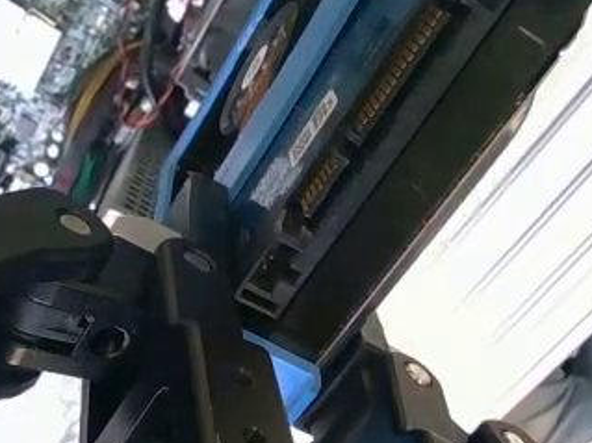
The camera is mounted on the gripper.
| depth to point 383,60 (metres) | 0.111 |
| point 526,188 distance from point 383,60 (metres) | 0.421 |
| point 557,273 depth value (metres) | 0.539 |
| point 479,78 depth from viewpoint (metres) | 0.108 |
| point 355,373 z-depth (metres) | 0.119 |
